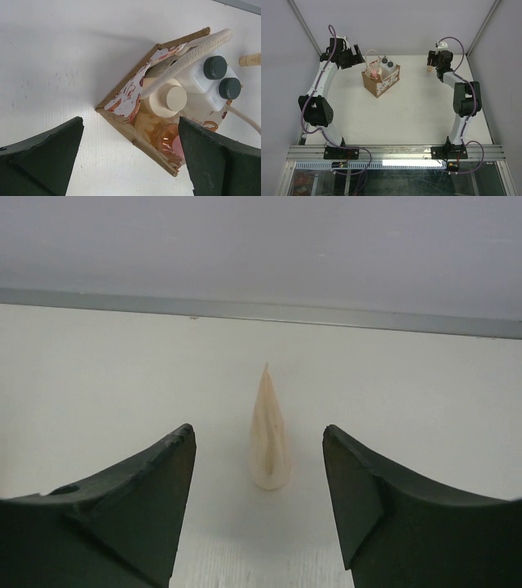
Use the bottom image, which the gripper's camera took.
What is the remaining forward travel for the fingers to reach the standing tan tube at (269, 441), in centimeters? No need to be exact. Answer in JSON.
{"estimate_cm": 6}

